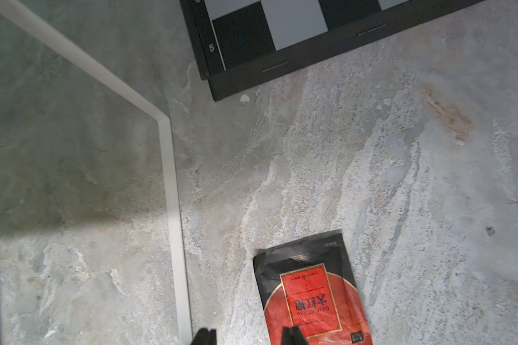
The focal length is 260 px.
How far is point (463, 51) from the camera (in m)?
0.219
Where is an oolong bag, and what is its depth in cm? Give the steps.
Position in the image: (307, 288)
Edges: (264, 311), (357, 289)
Size in the image = sqrt((357 - 264)^2 + (311 - 289)^2) = 96 px
True size ≈ 7.8 cm
Depth = focal length * true size / size in the image = 260 * 7.8 / 96 = 21.1 cm
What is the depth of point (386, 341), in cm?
21.3
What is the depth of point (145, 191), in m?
0.239
